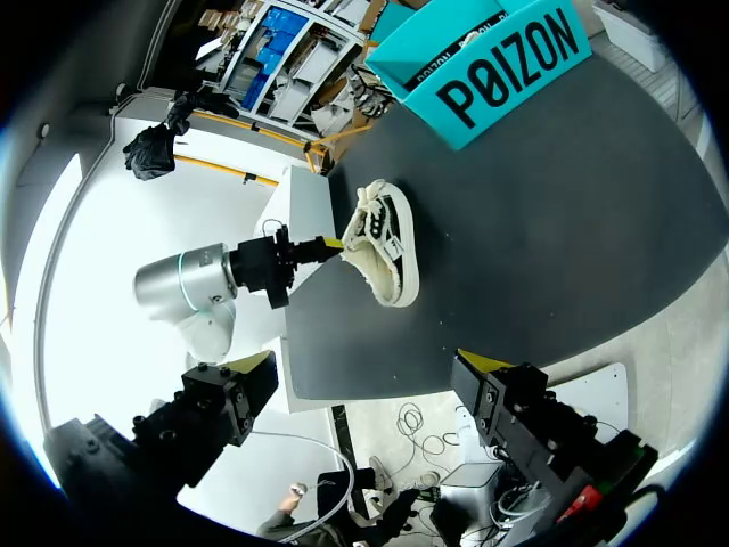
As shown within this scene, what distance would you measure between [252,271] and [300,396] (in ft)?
1.880

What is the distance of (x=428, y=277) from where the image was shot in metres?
0.403

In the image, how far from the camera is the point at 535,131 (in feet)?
0.851

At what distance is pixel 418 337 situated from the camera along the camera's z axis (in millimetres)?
399

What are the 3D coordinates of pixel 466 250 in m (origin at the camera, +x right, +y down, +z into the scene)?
(0.155, -0.033, 0.352)

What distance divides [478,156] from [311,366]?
0.683 m

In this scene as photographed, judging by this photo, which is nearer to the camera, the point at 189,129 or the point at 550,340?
the point at 550,340

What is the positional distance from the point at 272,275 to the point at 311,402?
116.6 cm

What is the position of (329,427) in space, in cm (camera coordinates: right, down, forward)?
(-28.9, 122.4, 157.4)

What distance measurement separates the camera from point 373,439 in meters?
1.396

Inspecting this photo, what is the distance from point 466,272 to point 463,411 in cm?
87.8

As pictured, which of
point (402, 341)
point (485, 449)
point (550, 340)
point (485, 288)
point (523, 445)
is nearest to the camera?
point (523, 445)

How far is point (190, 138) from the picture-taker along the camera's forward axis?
149.7 centimetres

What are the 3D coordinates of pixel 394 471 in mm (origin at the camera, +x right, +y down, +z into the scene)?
(188, 1349, 1195)

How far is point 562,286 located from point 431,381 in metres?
0.253

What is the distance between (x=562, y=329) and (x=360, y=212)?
387 mm

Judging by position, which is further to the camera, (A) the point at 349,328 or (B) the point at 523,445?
(A) the point at 349,328

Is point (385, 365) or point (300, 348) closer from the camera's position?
point (385, 365)

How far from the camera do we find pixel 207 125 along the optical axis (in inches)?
61.74

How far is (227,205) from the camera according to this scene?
5.666 feet

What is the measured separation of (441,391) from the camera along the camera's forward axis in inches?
13.59

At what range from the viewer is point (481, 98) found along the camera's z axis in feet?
0.897

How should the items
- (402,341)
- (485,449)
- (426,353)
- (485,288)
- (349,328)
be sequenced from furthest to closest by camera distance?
(485,449) → (349,328) → (402,341) → (426,353) → (485,288)
